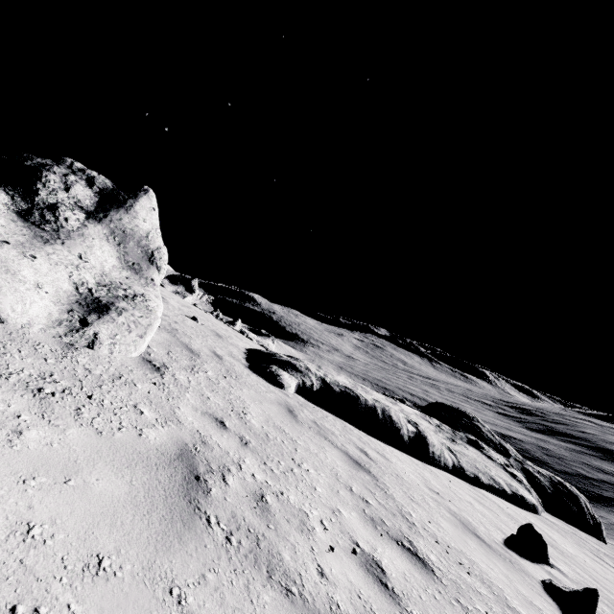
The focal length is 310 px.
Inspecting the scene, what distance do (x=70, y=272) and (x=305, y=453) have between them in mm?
4356

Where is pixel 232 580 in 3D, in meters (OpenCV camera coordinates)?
(-0.47, 1.74, 1.95)

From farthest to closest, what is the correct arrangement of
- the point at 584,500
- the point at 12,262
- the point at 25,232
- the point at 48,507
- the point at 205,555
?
the point at 584,500 → the point at 25,232 → the point at 12,262 → the point at 205,555 → the point at 48,507

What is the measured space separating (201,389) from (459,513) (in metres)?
6.06

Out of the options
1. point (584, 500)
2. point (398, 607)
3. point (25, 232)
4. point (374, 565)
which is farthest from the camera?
point (584, 500)

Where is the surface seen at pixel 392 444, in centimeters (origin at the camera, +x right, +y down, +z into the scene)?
(274, 440, 981)

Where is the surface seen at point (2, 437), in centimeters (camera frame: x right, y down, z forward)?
(-192, 83, 194)

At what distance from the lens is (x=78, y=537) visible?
5.39ft

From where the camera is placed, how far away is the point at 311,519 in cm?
312

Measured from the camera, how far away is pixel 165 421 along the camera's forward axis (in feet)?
10.7

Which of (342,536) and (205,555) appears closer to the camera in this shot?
(205,555)

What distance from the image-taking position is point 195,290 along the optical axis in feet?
92.0

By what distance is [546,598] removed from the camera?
4762 millimetres

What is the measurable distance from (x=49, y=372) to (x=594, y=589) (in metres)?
8.26

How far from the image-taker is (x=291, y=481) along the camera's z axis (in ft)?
12.0

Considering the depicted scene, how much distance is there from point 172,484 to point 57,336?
2.48m

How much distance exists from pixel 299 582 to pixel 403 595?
1257 millimetres

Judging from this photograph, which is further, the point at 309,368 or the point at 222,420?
the point at 309,368

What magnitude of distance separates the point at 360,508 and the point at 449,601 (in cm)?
121

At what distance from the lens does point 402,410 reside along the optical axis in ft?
60.1

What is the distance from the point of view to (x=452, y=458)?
11625 mm

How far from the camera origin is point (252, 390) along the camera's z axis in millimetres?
6441
